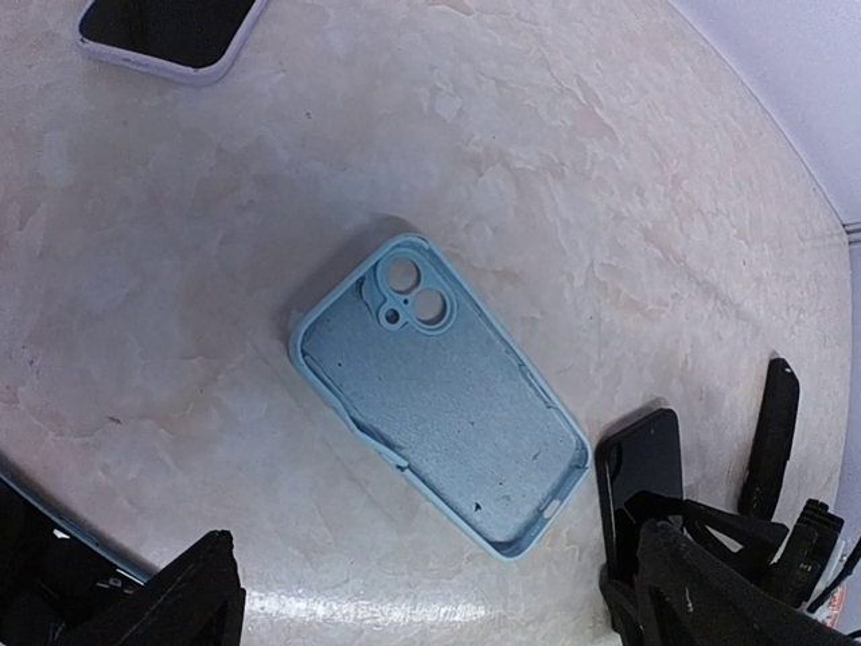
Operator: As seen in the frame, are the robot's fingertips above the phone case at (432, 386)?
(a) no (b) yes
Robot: a
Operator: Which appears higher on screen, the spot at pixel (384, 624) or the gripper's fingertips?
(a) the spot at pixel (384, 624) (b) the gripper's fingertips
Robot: b
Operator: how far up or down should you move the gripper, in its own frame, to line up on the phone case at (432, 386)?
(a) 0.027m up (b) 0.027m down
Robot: b
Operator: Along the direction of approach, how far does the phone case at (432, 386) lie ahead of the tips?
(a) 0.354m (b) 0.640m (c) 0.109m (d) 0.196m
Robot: c
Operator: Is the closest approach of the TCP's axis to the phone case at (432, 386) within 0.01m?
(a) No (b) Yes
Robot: a
